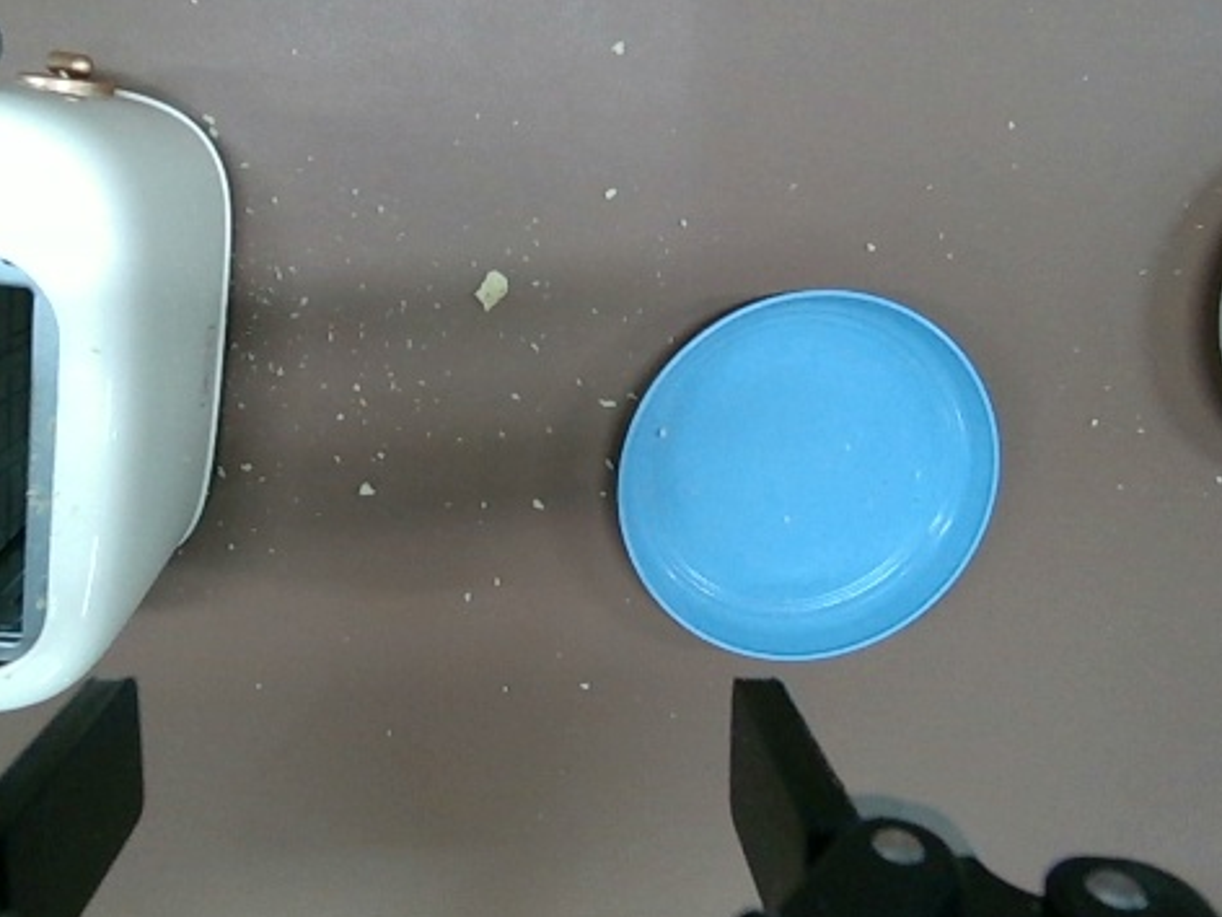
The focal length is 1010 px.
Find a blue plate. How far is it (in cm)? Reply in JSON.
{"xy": [814, 452], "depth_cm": 52.9}
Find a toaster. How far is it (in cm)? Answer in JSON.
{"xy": [42, 216], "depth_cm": 32.4}
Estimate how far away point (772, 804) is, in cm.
12.4
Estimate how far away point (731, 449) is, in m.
0.525
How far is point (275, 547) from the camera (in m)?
0.525
